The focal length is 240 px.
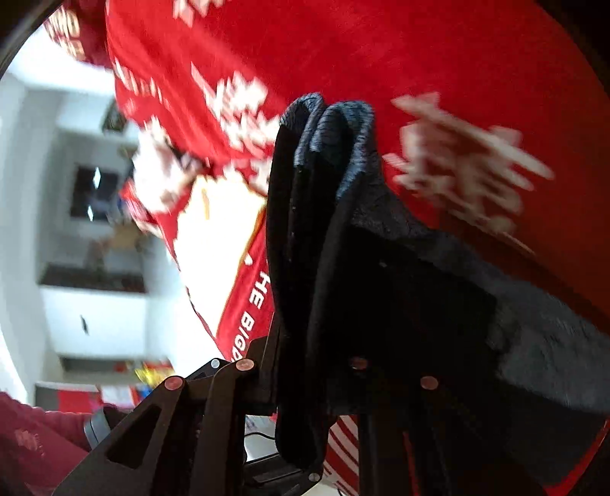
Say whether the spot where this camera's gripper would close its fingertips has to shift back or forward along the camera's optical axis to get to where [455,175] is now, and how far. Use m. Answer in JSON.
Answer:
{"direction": "forward", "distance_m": 0.058}

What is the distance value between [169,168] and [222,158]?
1.369 feet

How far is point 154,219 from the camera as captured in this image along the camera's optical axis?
1.185 meters

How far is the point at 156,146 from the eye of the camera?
0.856 metres

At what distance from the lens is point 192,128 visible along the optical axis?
53.3 cm

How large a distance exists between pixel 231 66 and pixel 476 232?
368 millimetres

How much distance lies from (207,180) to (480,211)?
29.00 inches

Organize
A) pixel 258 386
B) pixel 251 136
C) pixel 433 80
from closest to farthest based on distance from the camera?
pixel 258 386
pixel 433 80
pixel 251 136

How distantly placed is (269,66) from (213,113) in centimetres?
23.7

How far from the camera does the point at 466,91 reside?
0.108 meters

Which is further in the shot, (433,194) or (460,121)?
(433,194)

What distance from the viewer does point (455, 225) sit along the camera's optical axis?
0.738 feet

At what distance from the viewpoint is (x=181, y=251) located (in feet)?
2.465

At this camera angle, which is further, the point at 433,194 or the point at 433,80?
the point at 433,194

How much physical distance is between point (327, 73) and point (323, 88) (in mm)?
22

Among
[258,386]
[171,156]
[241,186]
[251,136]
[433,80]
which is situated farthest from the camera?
[171,156]

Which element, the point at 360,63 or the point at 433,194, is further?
the point at 433,194

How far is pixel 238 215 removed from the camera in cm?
51.9

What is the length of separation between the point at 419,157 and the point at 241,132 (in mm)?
328

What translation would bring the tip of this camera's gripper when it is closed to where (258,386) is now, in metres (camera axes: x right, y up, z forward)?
(-0.015, -0.007, -0.058)

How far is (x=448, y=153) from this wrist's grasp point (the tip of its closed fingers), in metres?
0.204

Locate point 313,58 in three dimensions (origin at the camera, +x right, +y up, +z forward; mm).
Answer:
(15, 204, 172)

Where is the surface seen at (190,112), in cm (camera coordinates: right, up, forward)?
(-26.8, 36.0, 44.5)

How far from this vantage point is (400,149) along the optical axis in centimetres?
22.2

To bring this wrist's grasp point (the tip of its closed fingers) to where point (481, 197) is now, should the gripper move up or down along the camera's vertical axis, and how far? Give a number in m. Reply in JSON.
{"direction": "up", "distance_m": 0.098}

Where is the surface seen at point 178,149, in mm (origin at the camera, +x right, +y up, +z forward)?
(-524, 476, 839)

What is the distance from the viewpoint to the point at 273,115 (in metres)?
0.288
